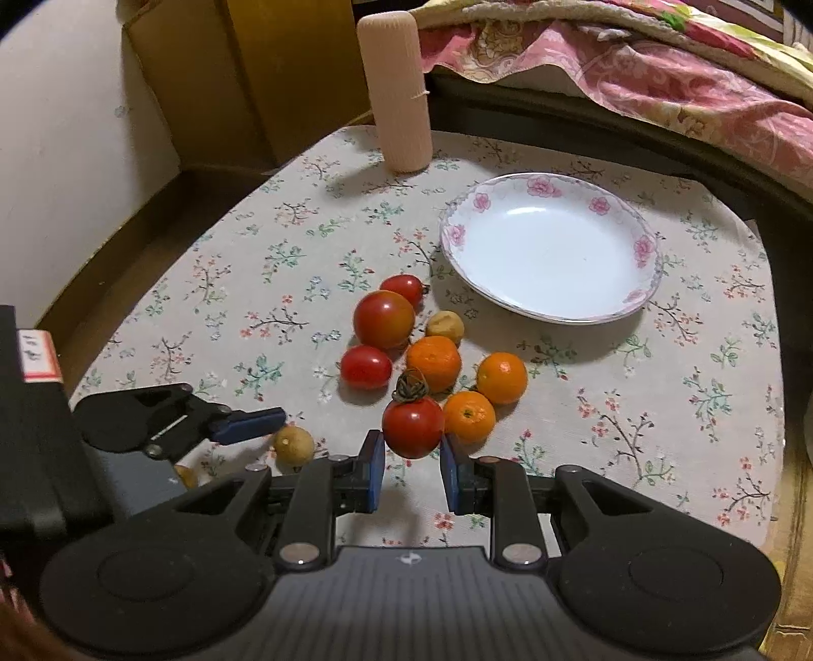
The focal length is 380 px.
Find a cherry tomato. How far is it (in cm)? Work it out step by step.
Location: (365, 368)
Edges: (340, 367), (392, 367)
Span in pixels = 392 - 340 = 52 px
Real span ≈ 3.3 cm
Depth = focal length × real span / span in pixels = 380 × 3.3 / 52 = 24.1 cm
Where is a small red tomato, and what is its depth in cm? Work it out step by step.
Location: (407, 285)
Edges: (388, 277), (422, 296)
Span in pixels = √((422 - 388)² + (296 - 277)²) = 39 px
Real span ≈ 2.9 cm
Depth = focal length × real span / span in pixels = 380 × 2.9 / 39 = 28.3 cm
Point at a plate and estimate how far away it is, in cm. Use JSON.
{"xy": [554, 248], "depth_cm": 29.2}
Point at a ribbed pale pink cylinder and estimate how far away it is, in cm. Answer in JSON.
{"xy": [387, 37], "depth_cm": 25.6}
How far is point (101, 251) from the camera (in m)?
0.741
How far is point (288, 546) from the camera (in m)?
0.058
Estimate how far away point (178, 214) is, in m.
0.905
